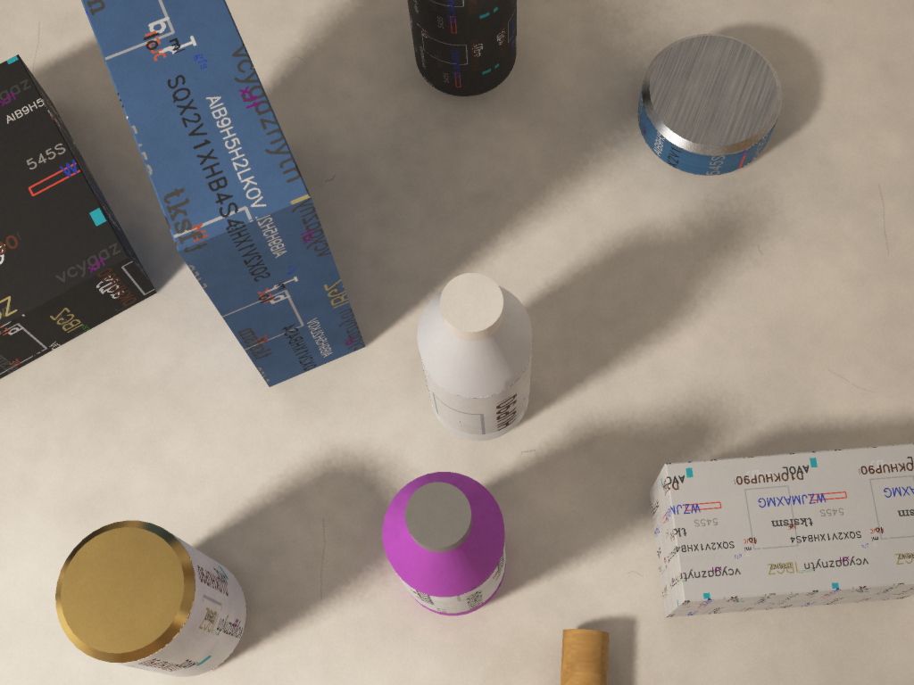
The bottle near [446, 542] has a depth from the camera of 527 millimeters.
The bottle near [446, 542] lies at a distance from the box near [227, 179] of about 188 millimeters.
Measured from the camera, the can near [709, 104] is 716 millimeters away.
